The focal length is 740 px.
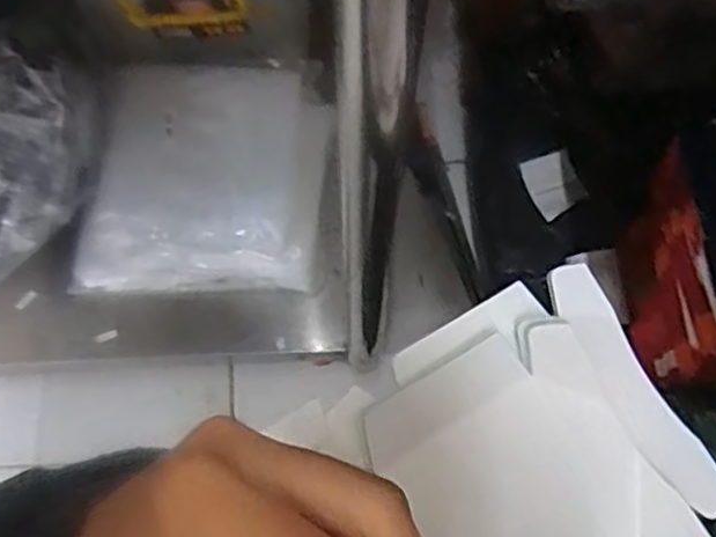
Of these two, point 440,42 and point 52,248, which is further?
point 440,42

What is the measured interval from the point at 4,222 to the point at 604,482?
0.623 m

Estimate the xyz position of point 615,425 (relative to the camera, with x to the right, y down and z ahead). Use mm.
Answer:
(152, 92, 443)

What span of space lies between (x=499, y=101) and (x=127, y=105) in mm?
490

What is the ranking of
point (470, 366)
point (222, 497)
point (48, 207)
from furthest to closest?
point (48, 207)
point (470, 366)
point (222, 497)

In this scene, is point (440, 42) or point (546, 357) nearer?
point (546, 357)

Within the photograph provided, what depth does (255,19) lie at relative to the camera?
814 mm

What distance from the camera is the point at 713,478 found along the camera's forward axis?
17.47 inches

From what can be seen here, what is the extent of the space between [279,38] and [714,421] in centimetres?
60.8

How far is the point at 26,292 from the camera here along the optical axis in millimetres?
841

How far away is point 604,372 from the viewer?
448 mm

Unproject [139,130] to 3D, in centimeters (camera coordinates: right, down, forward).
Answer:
(-24.3, -15.3, 82.0)

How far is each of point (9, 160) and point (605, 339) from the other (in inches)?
22.95

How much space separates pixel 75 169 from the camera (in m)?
0.773

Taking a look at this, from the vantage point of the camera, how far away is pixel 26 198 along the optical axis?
2.443 ft

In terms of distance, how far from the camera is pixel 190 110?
83.8 cm

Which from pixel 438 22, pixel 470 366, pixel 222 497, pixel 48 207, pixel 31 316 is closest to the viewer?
pixel 222 497

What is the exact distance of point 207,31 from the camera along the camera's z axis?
81.4 cm

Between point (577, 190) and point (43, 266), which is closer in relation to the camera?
point (43, 266)

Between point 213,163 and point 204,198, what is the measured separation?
0.045 m

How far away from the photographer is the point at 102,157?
80.7 cm

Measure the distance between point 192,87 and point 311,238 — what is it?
9.09 inches

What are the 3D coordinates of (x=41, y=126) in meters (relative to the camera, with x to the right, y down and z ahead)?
(-0.309, -0.138, 0.718)
